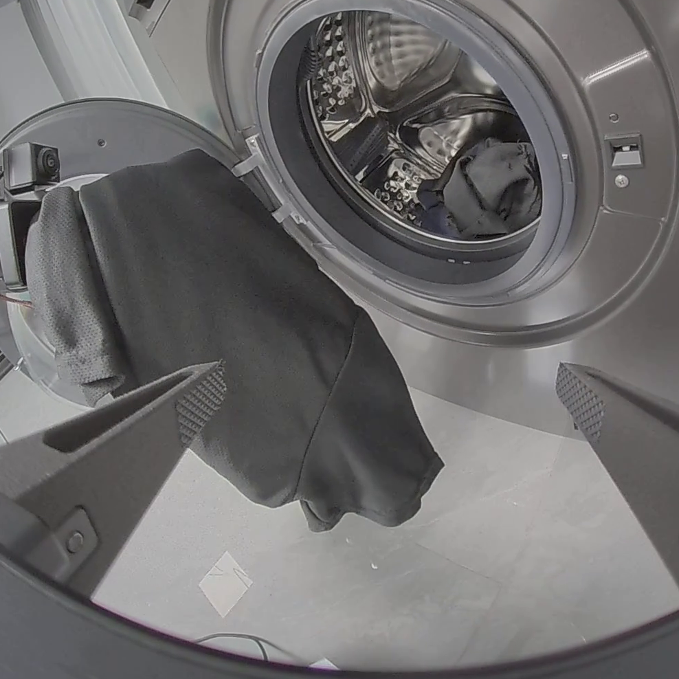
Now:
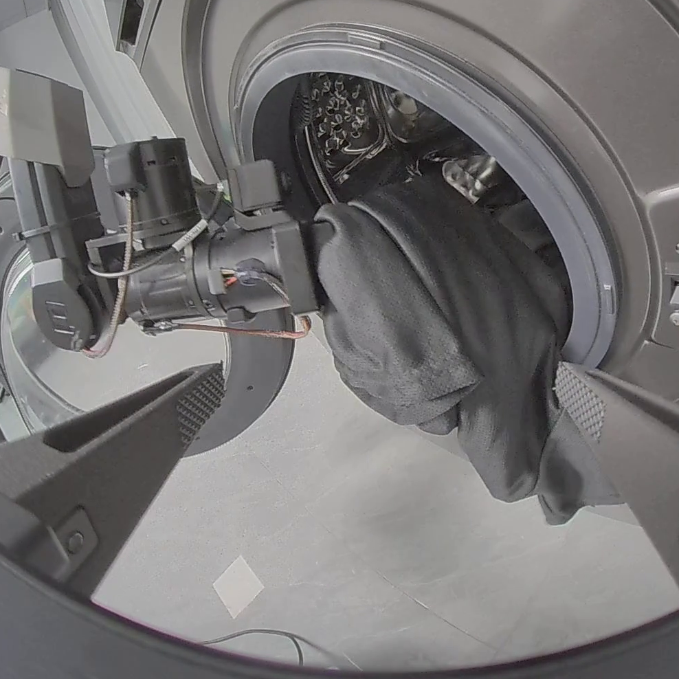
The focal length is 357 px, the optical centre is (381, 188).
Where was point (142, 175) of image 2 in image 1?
moved
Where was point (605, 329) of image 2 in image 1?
[568, 196]
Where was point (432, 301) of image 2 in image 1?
moved
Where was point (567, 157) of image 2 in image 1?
[527, 58]
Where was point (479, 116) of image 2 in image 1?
[467, 32]
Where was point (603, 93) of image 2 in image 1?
[547, 10]
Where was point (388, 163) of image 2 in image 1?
[371, 128]
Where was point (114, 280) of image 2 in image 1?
moved
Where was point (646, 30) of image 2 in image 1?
out of view
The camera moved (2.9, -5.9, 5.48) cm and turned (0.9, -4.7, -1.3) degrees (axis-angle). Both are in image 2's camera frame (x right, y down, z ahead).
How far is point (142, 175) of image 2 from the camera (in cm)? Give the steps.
In image 1: it moved, so can't triangulate
Estimated depth ≈ 19.7 cm
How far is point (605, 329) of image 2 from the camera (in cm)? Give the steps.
In image 1: (568, 196)
Lens distortion: too large to triangulate
Estimated depth ≈ 16.1 cm
